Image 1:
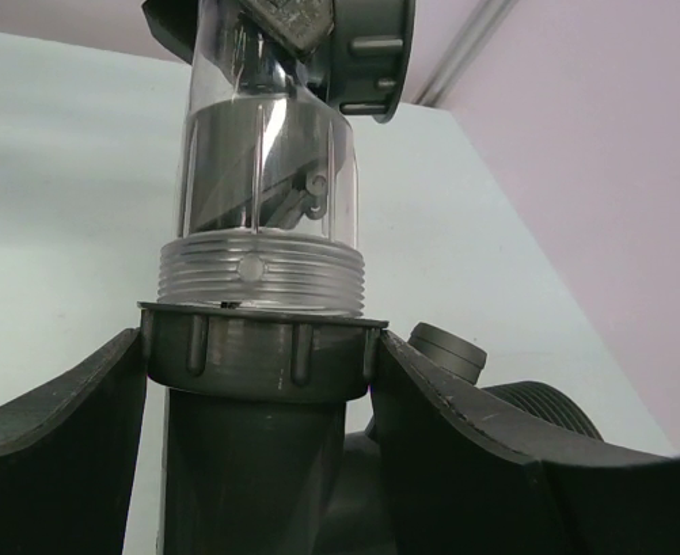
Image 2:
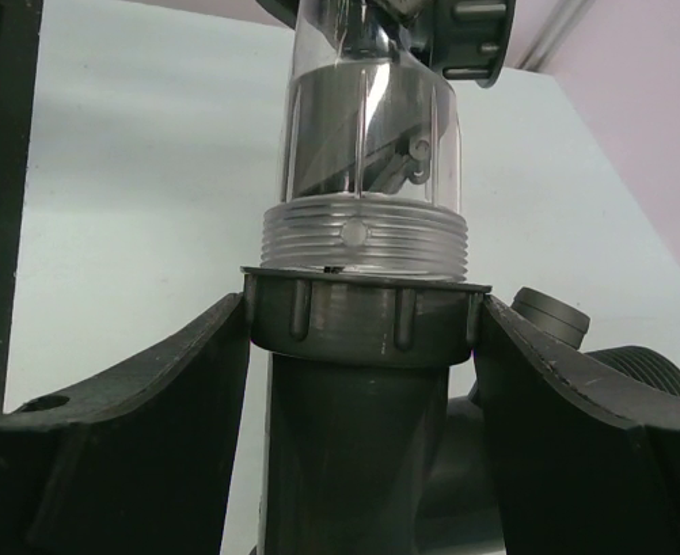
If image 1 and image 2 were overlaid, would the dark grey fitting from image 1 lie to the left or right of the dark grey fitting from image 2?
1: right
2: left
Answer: 2
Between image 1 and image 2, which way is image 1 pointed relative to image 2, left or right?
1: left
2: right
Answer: 2
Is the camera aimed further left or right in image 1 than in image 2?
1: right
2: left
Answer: 1
